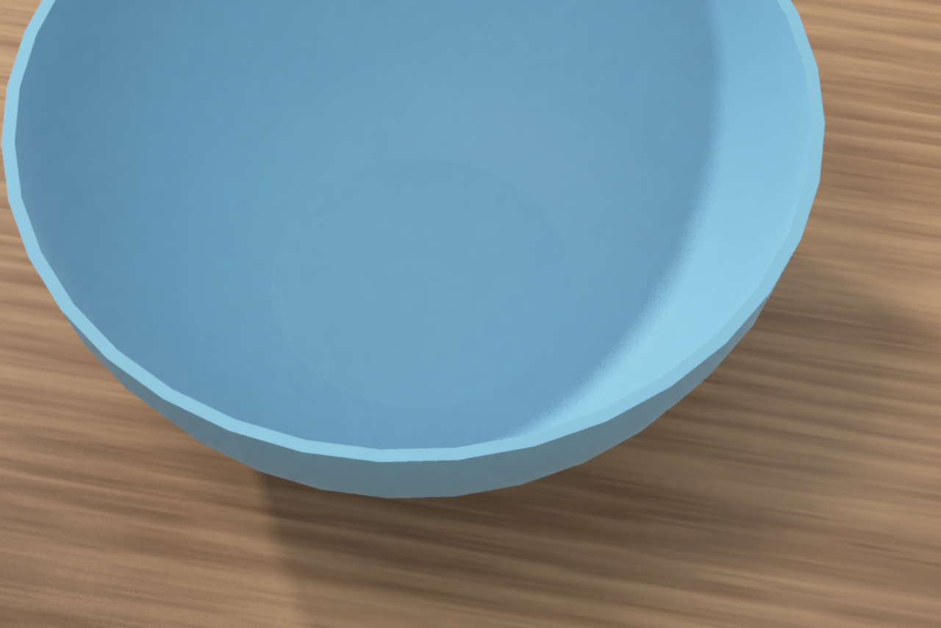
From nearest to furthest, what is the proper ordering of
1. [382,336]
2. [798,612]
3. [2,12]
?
[798,612]
[382,336]
[2,12]

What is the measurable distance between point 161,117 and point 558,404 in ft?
0.411

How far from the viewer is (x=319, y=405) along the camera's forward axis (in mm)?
608

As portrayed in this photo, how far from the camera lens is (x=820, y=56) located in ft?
2.212

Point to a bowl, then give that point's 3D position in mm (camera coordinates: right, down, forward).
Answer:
(412, 218), at (-15, -25, 641)

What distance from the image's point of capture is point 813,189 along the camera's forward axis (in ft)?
1.825

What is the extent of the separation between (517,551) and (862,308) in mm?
112

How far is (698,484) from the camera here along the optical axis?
60.2cm

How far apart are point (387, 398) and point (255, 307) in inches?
1.69

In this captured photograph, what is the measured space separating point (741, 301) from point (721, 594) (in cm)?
7.1

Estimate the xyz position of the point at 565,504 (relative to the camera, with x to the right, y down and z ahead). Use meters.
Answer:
(0.023, 0.046, 0.600)

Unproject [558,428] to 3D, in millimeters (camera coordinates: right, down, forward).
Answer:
(19, 24, 523)

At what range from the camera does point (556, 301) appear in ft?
2.057

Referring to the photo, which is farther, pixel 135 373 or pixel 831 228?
pixel 831 228

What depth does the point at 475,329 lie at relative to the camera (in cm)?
62.2

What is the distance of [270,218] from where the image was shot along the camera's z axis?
0.640 m

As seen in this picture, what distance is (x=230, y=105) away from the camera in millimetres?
641

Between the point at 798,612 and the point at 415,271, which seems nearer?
the point at 798,612
